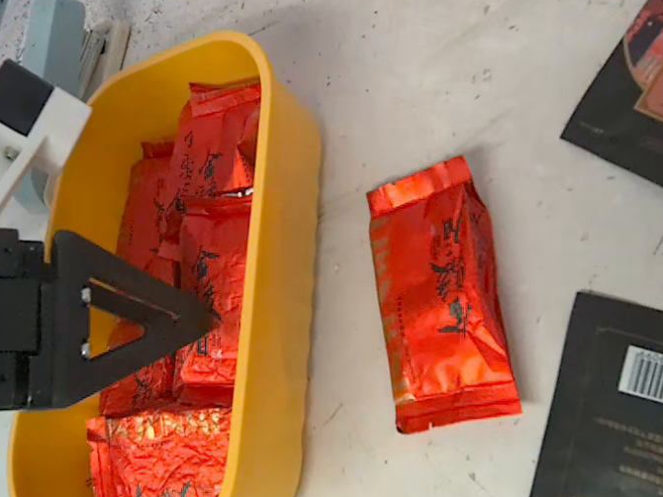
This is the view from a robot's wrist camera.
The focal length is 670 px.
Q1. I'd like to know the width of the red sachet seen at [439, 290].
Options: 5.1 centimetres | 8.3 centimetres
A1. 5.1 centimetres

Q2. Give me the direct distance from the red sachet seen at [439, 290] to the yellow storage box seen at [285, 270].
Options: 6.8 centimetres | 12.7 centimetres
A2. 6.8 centimetres

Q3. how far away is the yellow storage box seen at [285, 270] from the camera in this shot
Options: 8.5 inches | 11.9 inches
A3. 11.9 inches

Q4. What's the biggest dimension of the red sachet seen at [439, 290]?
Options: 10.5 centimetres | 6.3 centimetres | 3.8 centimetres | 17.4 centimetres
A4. 10.5 centimetres

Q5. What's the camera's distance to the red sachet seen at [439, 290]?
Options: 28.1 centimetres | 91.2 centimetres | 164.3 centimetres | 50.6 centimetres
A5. 28.1 centimetres

